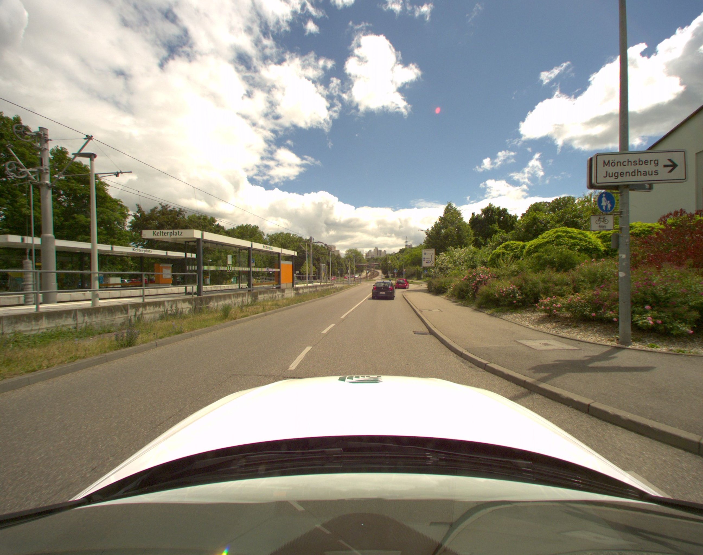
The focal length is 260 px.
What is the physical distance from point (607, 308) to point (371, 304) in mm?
11137

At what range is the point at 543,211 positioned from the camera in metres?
25.4

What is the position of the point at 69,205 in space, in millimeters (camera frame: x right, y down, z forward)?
(-23358, -5640, 21444)

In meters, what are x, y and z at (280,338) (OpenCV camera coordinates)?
(-1.96, 1.59, 6.79)

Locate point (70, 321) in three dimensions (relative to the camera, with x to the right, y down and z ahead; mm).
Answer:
(-6811, 1071, 6261)

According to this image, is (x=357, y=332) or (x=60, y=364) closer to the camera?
(x=60, y=364)

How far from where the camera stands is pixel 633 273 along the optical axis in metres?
6.31

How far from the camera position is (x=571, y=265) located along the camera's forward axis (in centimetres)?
1058

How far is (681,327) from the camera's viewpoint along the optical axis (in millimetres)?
5571

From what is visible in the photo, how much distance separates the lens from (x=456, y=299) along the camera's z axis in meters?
16.5

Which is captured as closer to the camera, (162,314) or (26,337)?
(26,337)

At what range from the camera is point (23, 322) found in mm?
5479

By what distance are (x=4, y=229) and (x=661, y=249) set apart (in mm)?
32538

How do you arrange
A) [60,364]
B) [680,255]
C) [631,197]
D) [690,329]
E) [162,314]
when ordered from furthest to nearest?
[631,197], [162,314], [680,255], [690,329], [60,364]

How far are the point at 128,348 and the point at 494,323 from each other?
9416 mm

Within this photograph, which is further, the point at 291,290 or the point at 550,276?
the point at 291,290

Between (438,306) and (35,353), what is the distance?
1315 centimetres

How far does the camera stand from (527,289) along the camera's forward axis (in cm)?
957

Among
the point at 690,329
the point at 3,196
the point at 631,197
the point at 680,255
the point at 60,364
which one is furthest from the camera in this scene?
the point at 631,197

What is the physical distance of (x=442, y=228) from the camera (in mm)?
31709

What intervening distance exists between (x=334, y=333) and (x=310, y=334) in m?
0.71

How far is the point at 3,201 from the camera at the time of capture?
16149mm

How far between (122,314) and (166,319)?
1303 millimetres
